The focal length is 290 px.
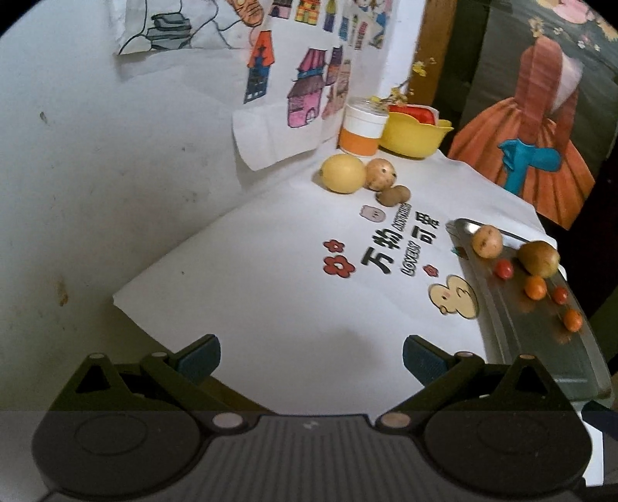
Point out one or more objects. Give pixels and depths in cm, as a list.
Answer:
- orange-and-white jar (364, 130): 48.9 cm
- speckled round fruit (381, 174): 39.4 cm
- white printed sheet (270, 309): 22.1 cm

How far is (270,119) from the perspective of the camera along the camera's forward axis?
296 millimetres

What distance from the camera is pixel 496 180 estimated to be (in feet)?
2.779

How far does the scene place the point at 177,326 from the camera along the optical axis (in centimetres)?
19.1

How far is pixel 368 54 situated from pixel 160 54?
0.497 m

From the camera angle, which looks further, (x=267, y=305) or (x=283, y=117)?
(x=283, y=117)

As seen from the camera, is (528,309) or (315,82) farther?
(315,82)

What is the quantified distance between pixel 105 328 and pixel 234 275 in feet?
0.424

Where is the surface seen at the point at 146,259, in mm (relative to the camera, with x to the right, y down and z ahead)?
(-146, -7, 225)

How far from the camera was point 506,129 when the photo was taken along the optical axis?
72.3cm

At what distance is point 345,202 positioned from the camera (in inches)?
14.75

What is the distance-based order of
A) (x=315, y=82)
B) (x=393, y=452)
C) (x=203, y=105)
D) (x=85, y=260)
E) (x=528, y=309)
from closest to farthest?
(x=393, y=452) < (x=85, y=260) < (x=203, y=105) < (x=528, y=309) < (x=315, y=82)

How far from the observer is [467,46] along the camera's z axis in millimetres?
614

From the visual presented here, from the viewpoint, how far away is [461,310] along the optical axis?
0.840ft

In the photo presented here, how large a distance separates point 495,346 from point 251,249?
253 mm

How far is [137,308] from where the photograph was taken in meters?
0.191

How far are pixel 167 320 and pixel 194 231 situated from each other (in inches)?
4.41

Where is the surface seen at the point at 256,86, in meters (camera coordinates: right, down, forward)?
(-0.057, -0.188, 0.251)
